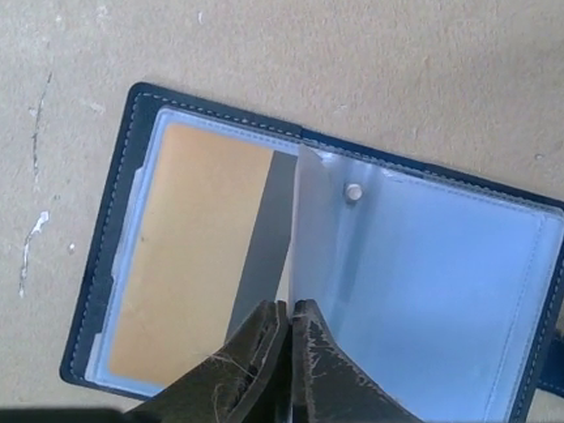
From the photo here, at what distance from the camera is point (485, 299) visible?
7.54 inches

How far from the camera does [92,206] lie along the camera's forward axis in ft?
0.634

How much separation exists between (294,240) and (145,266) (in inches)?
2.03

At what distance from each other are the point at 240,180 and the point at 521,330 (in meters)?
0.112

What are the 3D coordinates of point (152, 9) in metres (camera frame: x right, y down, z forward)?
(-0.042, -0.066, 0.188)

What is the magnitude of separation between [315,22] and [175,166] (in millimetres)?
67

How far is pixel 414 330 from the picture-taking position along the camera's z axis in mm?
192

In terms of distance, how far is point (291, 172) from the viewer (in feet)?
0.626

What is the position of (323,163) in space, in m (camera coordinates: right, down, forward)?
(0.014, -0.016, 0.190)

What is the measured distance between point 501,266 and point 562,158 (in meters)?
0.044

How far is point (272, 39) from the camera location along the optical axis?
0.188m

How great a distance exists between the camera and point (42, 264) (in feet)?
0.639

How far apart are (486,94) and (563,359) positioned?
0.098m

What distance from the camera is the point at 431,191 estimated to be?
191 mm

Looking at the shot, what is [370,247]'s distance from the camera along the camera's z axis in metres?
0.191

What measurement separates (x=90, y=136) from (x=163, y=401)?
13.1 cm

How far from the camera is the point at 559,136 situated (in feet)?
0.624

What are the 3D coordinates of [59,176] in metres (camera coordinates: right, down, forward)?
(-0.074, -0.012, 0.192)
